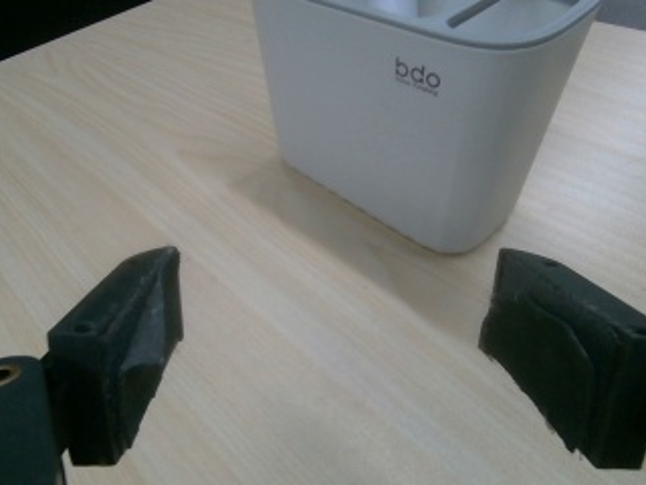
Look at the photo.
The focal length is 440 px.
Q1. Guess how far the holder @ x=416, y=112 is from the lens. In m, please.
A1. 0.179 m

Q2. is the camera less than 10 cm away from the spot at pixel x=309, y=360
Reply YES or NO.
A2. NO

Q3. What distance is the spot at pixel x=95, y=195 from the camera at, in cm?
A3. 27.7 cm

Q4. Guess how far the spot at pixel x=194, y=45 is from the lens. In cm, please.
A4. 41.6 cm

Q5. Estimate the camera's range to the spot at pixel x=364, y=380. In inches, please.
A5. 7.5 in

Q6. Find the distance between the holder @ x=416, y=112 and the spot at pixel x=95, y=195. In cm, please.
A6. 21.1 cm

